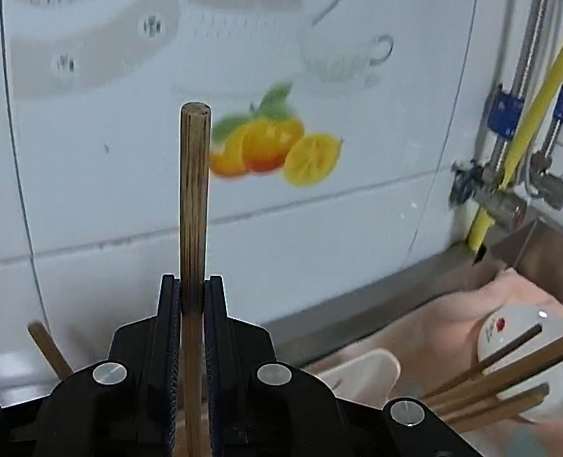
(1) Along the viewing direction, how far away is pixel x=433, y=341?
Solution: Approximately 483 millimeters
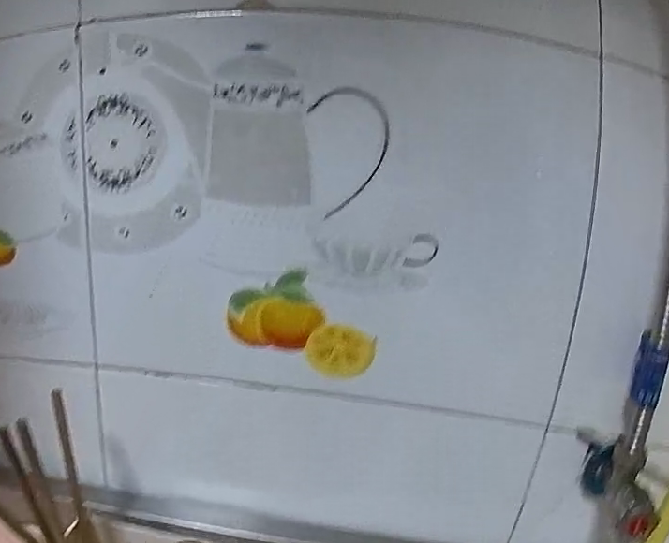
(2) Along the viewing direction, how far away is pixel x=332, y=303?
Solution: Approximately 371 millimeters
